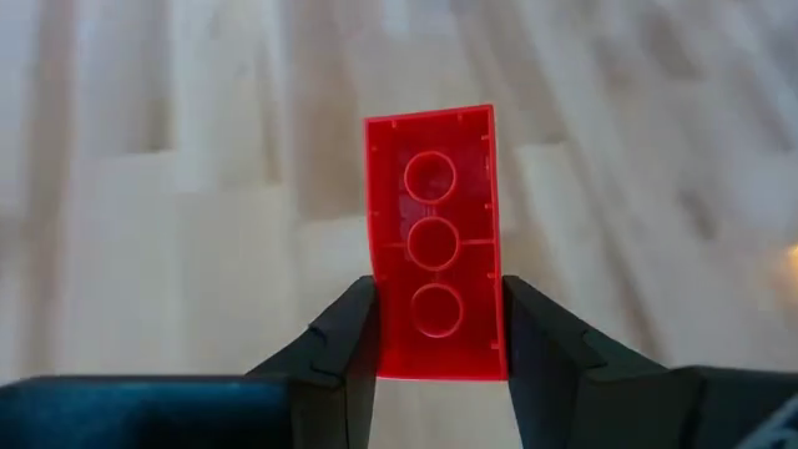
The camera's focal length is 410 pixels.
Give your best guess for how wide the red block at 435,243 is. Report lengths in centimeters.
Just about 3.1cm.
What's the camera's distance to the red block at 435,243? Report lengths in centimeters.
9.9cm, roughly.
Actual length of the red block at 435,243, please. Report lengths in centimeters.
Somewhere around 6.5cm.
